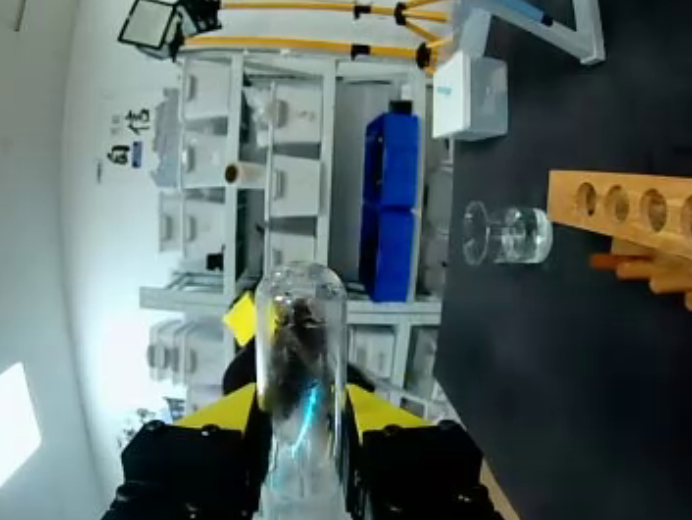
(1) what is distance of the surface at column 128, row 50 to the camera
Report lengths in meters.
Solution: Around 2.052 m
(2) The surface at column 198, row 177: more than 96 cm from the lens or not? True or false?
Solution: True
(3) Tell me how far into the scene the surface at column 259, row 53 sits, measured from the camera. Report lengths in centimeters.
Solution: Around 163.1 cm
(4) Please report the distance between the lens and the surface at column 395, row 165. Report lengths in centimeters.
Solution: Around 174.2 cm
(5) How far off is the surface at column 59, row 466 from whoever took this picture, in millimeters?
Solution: Around 2132 mm
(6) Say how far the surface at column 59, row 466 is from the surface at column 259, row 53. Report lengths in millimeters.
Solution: Around 2930 mm
